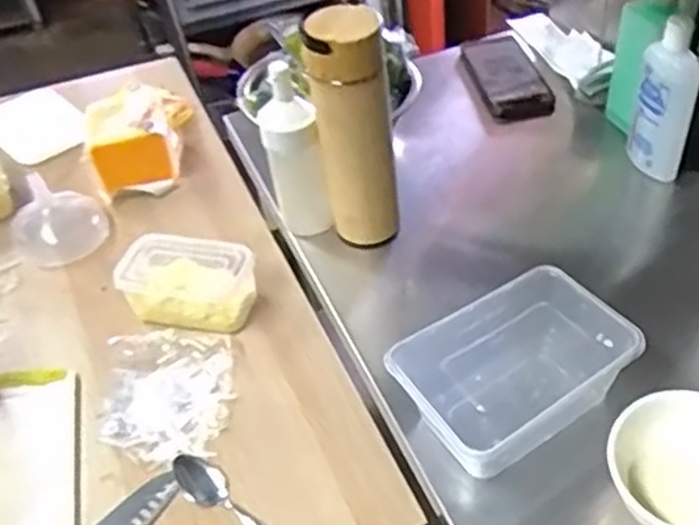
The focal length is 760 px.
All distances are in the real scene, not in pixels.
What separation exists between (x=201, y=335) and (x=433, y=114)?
1.318 feet

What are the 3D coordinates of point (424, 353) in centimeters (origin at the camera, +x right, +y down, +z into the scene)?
(6.0, 7.2, 59.7)

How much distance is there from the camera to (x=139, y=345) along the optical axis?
0.907m

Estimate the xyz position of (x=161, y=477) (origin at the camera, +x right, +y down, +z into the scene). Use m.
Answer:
(-0.188, 0.220, 0.804)

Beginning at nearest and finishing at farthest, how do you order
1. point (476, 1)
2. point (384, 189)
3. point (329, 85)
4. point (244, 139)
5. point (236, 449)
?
point (329, 85) → point (384, 189) → point (236, 449) → point (244, 139) → point (476, 1)

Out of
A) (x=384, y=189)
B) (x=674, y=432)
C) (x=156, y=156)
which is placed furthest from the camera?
(x=156, y=156)

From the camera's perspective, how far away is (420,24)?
204.5 centimetres

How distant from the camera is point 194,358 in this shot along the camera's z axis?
0.896 metres

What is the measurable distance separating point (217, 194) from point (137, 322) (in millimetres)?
237

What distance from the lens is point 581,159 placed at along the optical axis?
0.910 metres

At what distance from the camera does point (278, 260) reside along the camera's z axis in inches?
40.55

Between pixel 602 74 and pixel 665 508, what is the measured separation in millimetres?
523

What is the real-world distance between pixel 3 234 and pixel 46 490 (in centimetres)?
37.2

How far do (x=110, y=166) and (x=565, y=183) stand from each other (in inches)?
24.14

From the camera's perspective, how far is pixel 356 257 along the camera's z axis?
0.788 metres

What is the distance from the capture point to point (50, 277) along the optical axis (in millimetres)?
1034

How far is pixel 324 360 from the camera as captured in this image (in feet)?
2.826

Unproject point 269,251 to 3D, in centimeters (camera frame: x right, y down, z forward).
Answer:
(-10.3, -1.4, 104.7)

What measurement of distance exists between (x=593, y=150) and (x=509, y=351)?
0.397m

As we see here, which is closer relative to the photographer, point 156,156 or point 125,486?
point 125,486

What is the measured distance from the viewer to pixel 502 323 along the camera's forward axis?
2.012ft

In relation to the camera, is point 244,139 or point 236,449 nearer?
point 236,449

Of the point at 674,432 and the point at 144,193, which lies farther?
the point at 144,193
